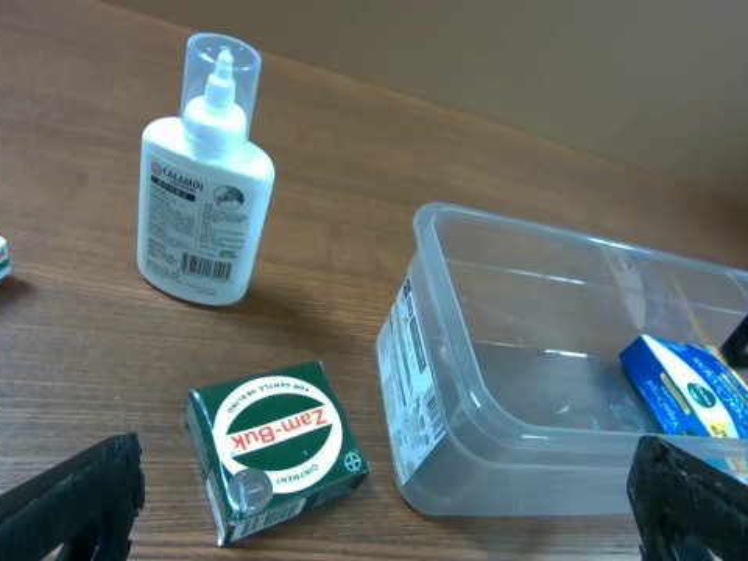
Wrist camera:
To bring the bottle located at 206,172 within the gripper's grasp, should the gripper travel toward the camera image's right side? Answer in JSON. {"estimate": "no"}
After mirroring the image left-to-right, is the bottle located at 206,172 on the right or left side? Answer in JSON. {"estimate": "right"}
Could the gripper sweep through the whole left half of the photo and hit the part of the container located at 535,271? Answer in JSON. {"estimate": "no"}
